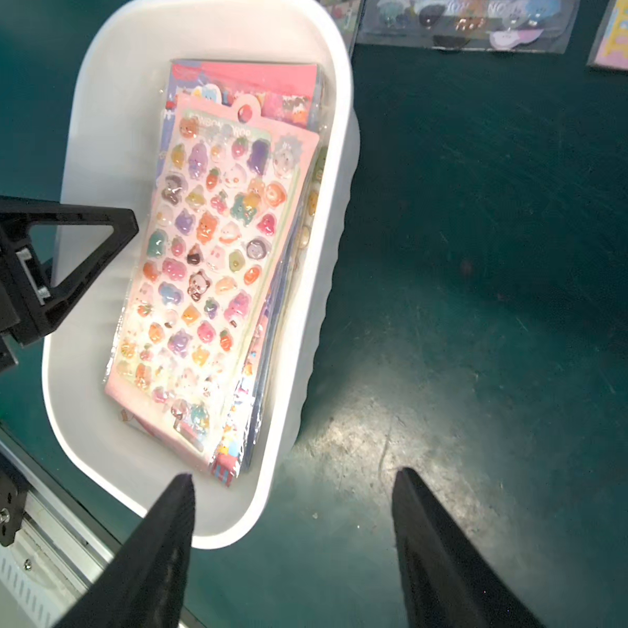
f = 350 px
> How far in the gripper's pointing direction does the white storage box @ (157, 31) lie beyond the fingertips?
Around 172 mm to go.
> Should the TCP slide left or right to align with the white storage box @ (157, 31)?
Pretty sure it's left.
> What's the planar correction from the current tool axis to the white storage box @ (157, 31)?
It's 74 mm to the left and 126 mm up.
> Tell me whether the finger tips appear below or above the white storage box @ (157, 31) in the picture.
In the picture, the finger tips are below the white storage box @ (157, 31).
